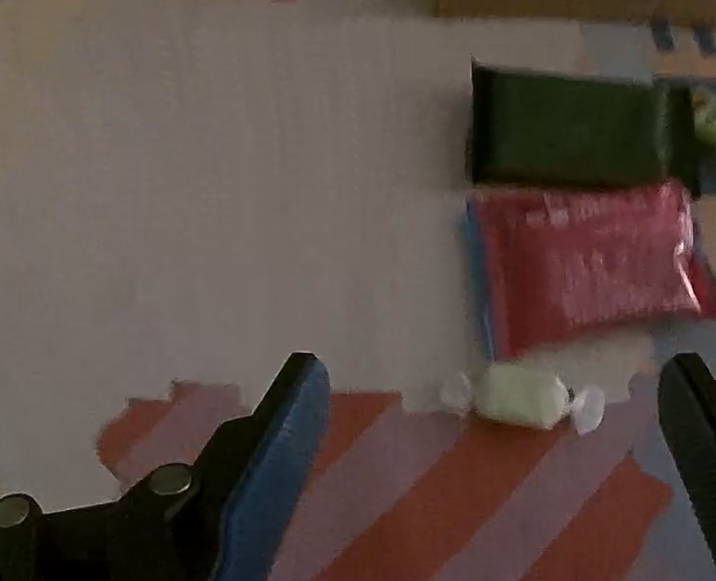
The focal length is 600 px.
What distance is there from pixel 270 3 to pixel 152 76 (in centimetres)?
6.7

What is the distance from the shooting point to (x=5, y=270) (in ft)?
0.714

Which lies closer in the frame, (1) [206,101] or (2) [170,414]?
(2) [170,414]

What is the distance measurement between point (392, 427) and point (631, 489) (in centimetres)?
7.5

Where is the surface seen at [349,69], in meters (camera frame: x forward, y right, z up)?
(0.238, -0.006, 0.091)

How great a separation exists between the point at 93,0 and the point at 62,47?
3.6cm

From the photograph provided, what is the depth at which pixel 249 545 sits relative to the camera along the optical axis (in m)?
0.082

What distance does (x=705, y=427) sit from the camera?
85 millimetres

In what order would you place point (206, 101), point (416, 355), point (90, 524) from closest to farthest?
point (90, 524)
point (416, 355)
point (206, 101)

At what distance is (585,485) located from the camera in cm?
16.3

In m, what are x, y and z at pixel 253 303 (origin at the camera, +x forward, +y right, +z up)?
(0.200, -0.035, -0.005)

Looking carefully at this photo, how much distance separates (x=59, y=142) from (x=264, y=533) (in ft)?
0.720

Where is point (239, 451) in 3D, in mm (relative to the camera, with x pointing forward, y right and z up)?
(92, -19, -26)

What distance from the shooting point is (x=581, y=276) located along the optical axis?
0.574ft

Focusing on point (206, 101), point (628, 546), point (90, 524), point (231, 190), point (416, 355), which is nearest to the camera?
point (90, 524)

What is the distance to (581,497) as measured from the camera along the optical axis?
162mm

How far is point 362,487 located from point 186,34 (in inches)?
8.44

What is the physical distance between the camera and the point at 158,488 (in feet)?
0.274

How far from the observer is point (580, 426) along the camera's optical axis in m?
0.171

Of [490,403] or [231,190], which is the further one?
[231,190]

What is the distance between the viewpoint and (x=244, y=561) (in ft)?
0.260

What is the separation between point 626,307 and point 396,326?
73 millimetres

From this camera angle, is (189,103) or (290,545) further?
(189,103)
